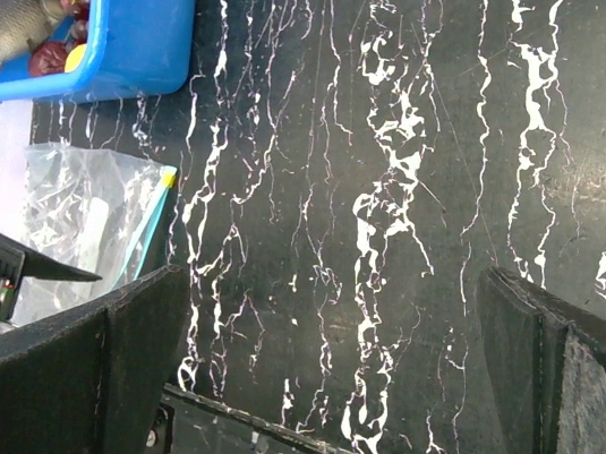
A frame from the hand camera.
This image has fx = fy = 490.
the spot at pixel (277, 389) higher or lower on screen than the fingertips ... Lower.
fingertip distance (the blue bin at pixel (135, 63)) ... 405 millimeters.
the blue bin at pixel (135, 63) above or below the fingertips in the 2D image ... Above.
